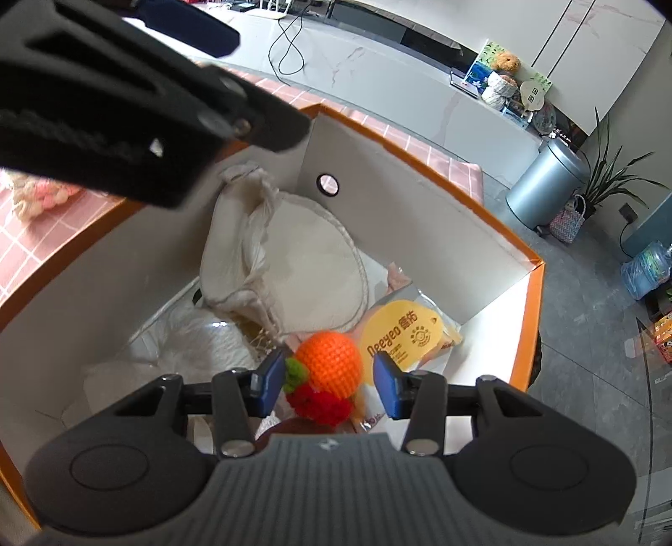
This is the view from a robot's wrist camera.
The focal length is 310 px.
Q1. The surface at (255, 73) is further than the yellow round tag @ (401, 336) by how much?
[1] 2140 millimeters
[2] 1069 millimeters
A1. 2

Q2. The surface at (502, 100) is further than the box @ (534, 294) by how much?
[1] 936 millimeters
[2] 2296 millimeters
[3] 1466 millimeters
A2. 1

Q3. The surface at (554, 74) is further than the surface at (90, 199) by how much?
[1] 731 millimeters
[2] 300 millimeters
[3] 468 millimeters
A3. 1

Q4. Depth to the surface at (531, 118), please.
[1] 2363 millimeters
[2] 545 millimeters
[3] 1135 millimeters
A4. 3

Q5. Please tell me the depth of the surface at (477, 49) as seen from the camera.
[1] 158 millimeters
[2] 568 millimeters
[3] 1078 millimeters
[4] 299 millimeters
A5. 3

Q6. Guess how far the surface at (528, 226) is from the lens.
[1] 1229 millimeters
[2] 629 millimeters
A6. 1

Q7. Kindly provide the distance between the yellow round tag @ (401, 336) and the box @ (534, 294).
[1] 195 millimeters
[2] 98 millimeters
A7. 2

